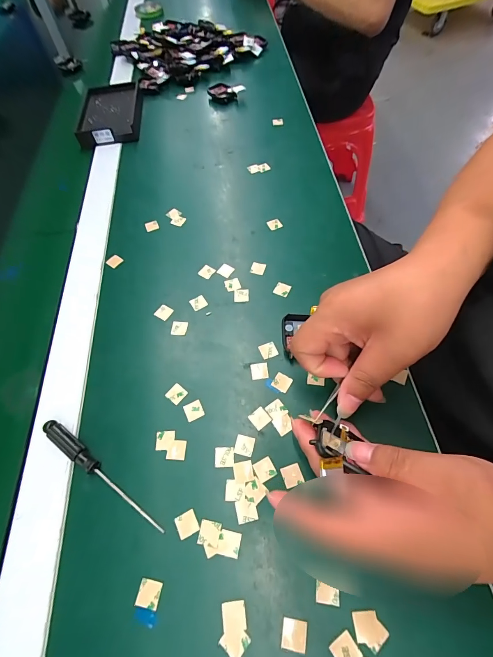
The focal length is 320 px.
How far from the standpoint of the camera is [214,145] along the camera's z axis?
0.471 metres

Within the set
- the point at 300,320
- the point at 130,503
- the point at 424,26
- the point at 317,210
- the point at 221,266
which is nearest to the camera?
the point at 130,503

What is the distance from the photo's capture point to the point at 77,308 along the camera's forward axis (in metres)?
0.346

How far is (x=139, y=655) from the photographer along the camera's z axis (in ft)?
0.676

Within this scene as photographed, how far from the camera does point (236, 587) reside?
8.67 inches

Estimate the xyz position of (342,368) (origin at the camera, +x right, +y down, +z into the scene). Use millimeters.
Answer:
(73, 30, 241)

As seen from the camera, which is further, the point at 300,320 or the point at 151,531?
the point at 300,320

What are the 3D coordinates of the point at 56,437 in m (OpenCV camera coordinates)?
(-0.158, 0.091, 0.266)

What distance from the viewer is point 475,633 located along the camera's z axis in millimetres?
199

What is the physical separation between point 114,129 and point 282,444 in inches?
19.98

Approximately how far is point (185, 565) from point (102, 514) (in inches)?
2.92

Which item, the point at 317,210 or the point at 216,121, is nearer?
the point at 317,210

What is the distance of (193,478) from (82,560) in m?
0.094

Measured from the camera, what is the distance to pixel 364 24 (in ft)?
2.197

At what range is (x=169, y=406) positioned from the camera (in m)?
0.285

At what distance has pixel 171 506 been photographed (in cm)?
24.5

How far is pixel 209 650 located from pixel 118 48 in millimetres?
911

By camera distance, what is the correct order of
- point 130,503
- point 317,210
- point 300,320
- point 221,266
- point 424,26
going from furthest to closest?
point 424,26, point 317,210, point 221,266, point 300,320, point 130,503

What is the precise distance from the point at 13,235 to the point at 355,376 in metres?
0.444

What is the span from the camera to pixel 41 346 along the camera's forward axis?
32.7 centimetres

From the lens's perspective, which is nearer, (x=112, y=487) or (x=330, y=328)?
(x=330, y=328)

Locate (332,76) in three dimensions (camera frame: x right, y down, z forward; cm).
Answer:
(24.0, -70.2, 88.8)

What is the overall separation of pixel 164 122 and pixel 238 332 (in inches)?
16.05
